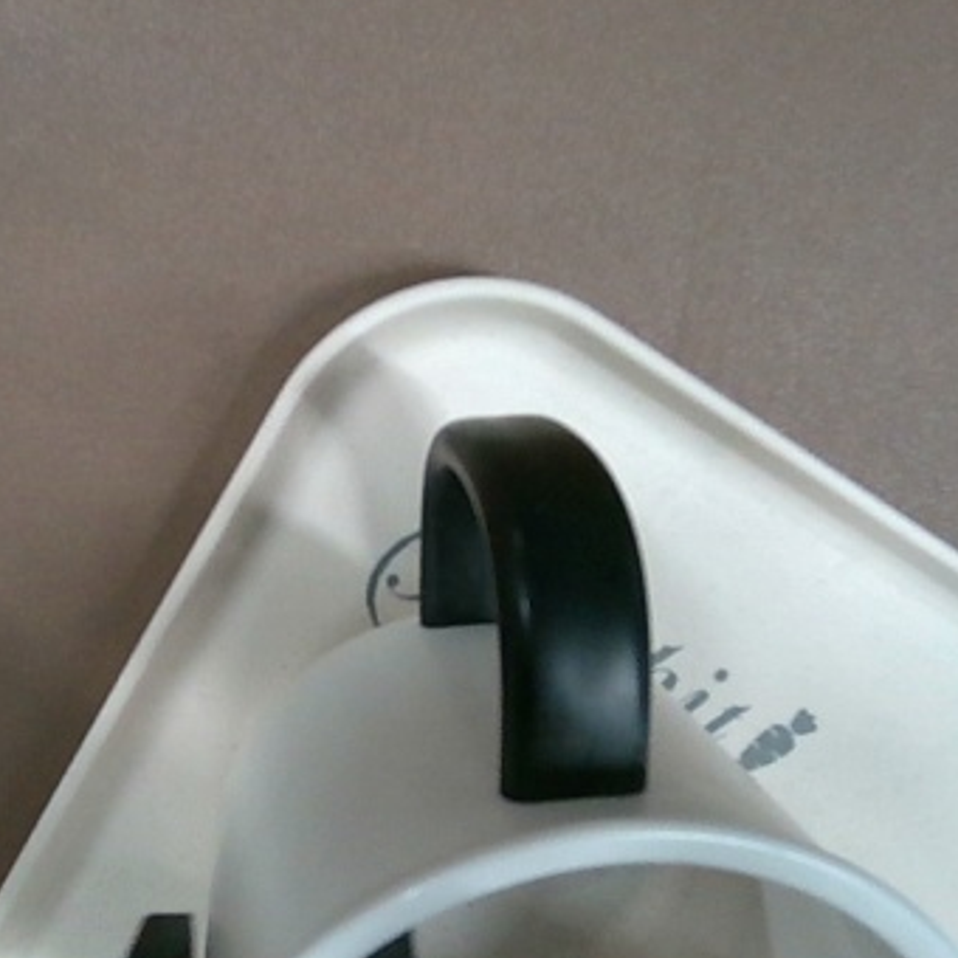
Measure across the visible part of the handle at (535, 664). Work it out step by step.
Real size ~ 4.2 cm
Edges: (535, 418), (535, 801)
Apparent size = 801 - 418 = 383 px
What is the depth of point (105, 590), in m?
0.183
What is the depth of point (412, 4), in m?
0.159
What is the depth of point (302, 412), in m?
0.168
